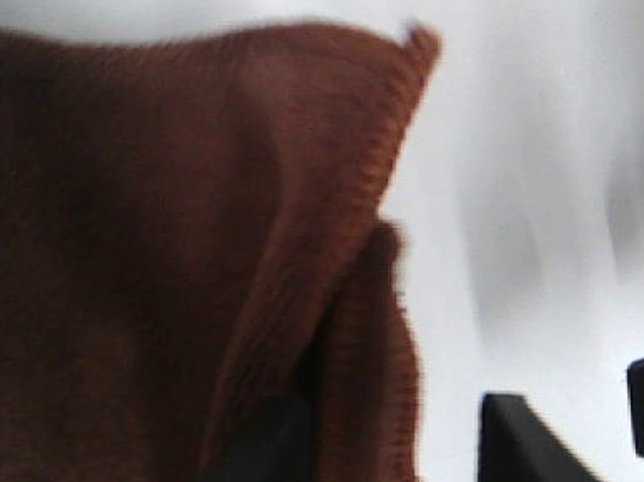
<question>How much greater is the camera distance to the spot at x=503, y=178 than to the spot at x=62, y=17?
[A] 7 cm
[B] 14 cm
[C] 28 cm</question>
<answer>[A] 7 cm</answer>
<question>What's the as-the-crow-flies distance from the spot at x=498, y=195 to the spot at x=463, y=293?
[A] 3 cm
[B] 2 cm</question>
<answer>[A] 3 cm</answer>
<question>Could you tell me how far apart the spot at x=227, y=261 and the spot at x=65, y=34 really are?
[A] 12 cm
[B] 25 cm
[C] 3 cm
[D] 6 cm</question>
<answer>[D] 6 cm</answer>
